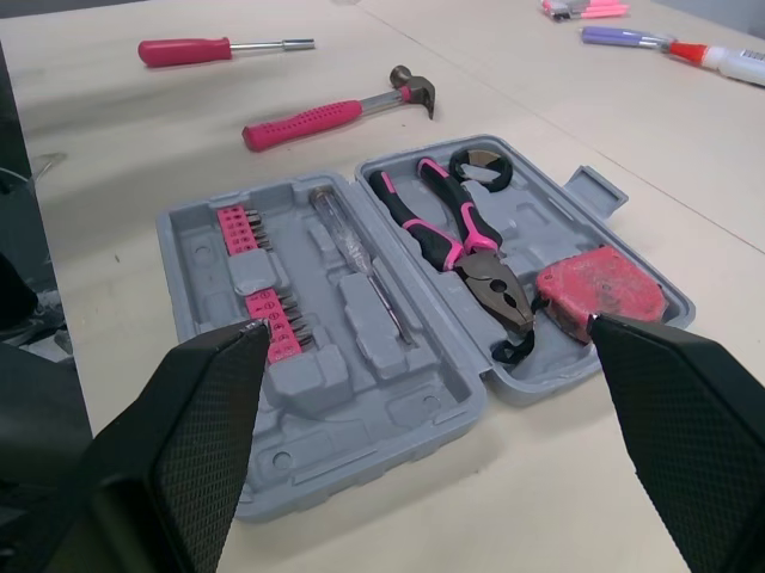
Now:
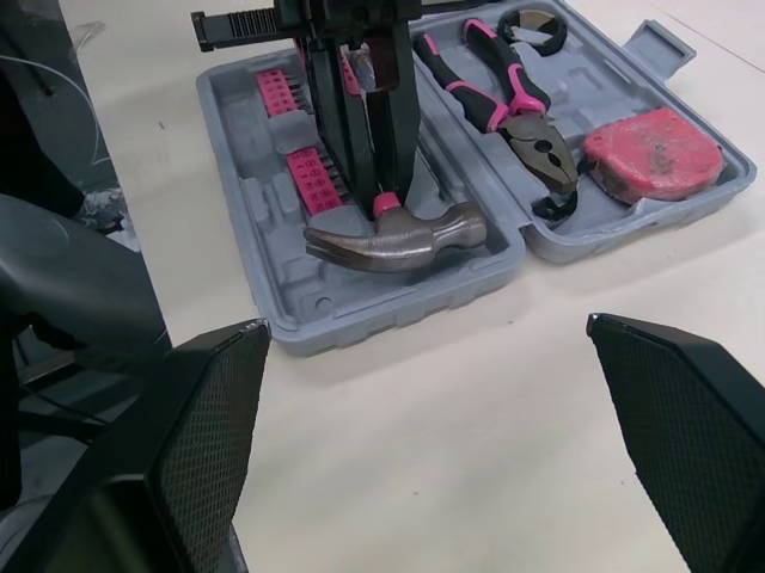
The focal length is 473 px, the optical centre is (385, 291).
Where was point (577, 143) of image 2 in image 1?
[530, 279]
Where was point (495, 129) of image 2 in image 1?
[451, 268]
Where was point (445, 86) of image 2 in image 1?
[402, 224]
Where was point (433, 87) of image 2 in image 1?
[390, 225]
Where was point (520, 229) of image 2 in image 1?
[481, 376]
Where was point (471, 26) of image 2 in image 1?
[424, 165]
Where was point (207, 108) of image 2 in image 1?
[165, 246]
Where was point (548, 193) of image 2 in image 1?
[505, 335]
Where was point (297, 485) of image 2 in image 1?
out of view
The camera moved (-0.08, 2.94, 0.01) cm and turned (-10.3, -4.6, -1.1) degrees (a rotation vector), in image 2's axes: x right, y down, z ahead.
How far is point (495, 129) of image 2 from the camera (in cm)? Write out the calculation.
Match in image 1: (451, 268)
Lens distortion: small
With the camera's turn undone = (451, 268) rotated by (10.3, 4.6, 1.1) degrees = (494, 182)
Disparity in y = 182 − 129 = 53 px
Pixels from centre = 182 − 291 = -109 px
Depth = (focal length × move down − pixels from centre × move ahead) ÷ disparity = (473 × 2.94 − (-109) × 0.01) ÷ 53 = (1390.62 − (-1.09)) ÷ 53 = 1391.71 ÷ 53 = 26.3 cm
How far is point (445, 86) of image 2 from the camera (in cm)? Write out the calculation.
Match in image 1: (402, 224)
Lens distortion: small
With the camera's turn undone = (402, 224) rotated by (10.3, 4.6, 1.1) degrees = (444, 134)
Disparity in y = 134 − 86 = 48 px
Pixels from centre = 134 − 291 = -157 px
Depth = (focal length × move down − pixels from centre × move ahead) ÷ disparity = (473 × 2.94 − (-157) × 0.01) ÷ 48 = (1390.62 − (-1.57)) ÷ 48 = 1392.19 ÷ 48 = 29.0 cm
